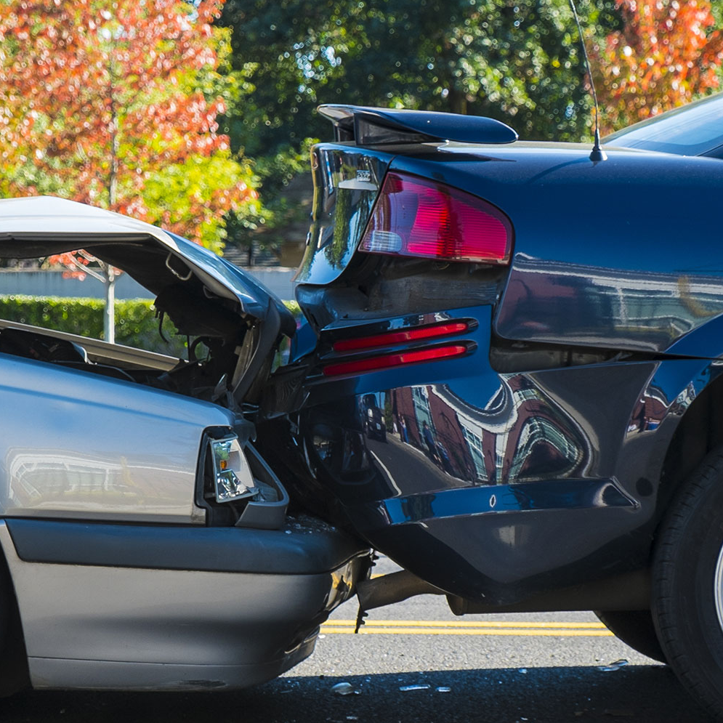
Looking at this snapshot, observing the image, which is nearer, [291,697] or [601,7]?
[291,697]

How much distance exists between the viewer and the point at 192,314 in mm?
7674

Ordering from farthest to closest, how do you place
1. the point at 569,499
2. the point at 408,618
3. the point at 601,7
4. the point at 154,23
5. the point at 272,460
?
the point at 601,7 → the point at 154,23 → the point at 408,618 → the point at 272,460 → the point at 569,499

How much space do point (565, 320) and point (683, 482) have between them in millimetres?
635

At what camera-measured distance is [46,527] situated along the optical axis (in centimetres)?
588

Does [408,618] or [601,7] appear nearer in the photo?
[408,618]

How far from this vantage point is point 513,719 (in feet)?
22.4

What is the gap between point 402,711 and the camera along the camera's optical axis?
6972 millimetres

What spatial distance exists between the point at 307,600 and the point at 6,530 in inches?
31.9

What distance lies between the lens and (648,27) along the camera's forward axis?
28.3 metres

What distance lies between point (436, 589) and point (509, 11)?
1816 inches

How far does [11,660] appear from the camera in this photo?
247 inches

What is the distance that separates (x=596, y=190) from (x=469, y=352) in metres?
0.56

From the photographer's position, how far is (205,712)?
690 cm

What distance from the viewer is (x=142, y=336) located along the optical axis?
30.6 metres

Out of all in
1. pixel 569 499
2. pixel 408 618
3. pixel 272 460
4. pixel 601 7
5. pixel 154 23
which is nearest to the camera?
pixel 569 499

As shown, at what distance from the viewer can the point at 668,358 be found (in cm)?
585

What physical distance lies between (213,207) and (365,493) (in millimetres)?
25283

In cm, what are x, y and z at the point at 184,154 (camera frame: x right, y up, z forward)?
(-226, 265, 2896)

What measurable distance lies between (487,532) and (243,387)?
50.9 inches

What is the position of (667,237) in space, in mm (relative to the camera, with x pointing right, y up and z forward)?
(792, 322, 5876)

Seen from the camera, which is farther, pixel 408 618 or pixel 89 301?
pixel 89 301

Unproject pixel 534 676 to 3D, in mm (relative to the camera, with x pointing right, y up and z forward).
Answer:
(600, -1094, 7854)
